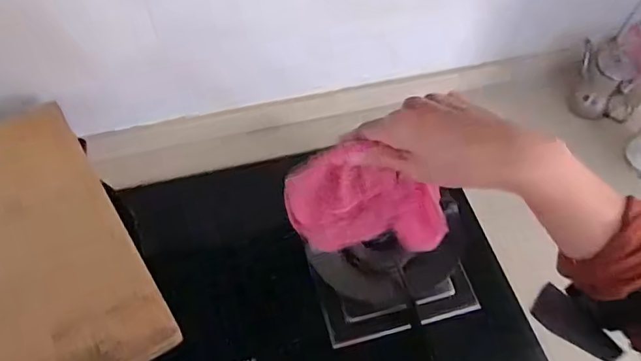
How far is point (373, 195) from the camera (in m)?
0.401
